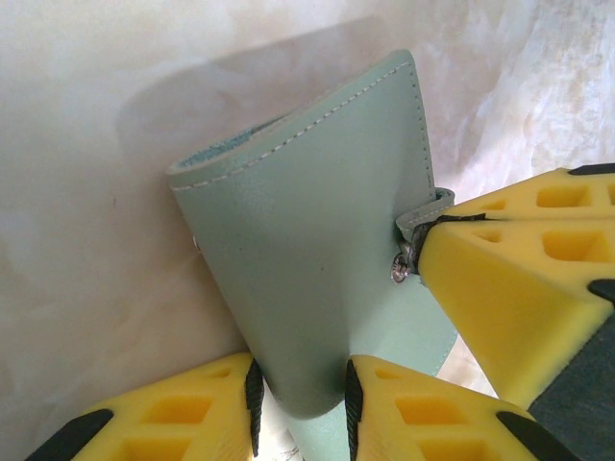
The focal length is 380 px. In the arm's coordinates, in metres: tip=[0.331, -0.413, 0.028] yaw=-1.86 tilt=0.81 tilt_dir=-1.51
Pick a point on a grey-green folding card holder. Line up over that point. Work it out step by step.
Grey-green folding card holder: pixel (291, 204)
Going straight down, the gripper lands at: (304, 371)
Gap right in the picture ~ -0.011 m
Gap up in the picture ~ 0.044 m
Picture right, in the arm's axes = (cos(yaw), sin(yaw)) = (cos(-1.86), sin(-1.86)) = (-0.285, -0.958)
Picture up, in the arm's axes = (-sin(yaw), cos(yaw)) = (0.958, -0.285)
Move = gap right * picture right + gap up * picture up = -0.011 * (-0.285, -0.958) + 0.044 * (0.958, -0.285) = (0.045, -0.002) m
New position = tip + move = (0.331, -0.413) + (0.045, -0.002) = (0.376, -0.415) m
Distance to move = sqrt(0.045**2 + (-0.002)**2) = 0.045 m
Lined up before moving (within 0.02 m)? 0.045 >= 0.02, so no
